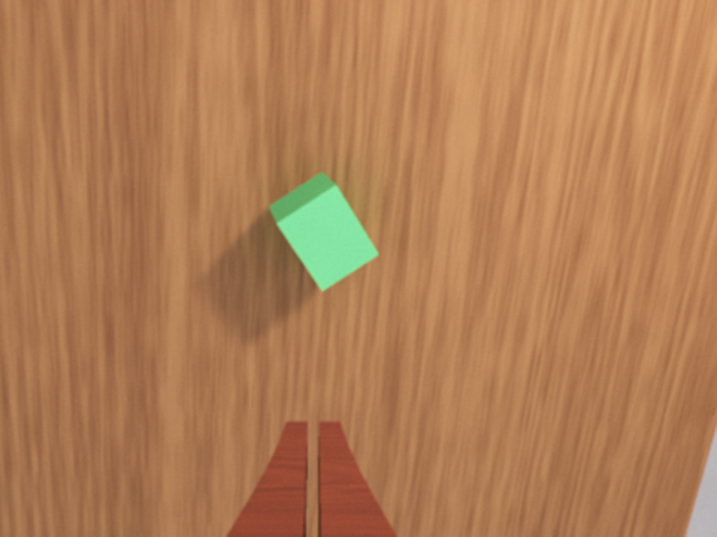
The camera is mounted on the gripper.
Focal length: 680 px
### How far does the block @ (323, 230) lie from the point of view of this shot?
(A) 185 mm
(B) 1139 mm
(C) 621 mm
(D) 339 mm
(D)

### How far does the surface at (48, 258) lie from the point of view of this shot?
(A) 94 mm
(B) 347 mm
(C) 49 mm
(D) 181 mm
(B)

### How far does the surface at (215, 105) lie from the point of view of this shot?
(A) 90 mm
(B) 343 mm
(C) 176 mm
(B)

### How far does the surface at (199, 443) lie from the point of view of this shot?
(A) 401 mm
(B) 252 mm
(A)

